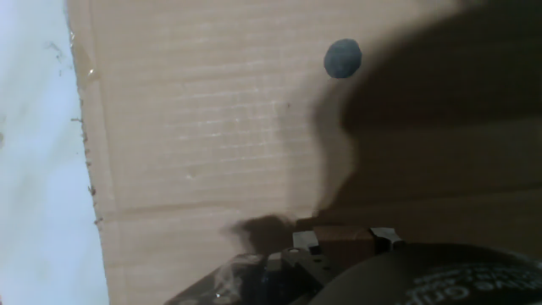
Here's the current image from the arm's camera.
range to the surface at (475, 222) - 9.1 inches.
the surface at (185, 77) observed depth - 8.9 inches.
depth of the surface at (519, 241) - 9.1 inches.
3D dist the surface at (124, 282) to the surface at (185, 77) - 5.2 inches.
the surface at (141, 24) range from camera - 8.8 inches.
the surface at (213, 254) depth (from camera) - 9.3 inches.
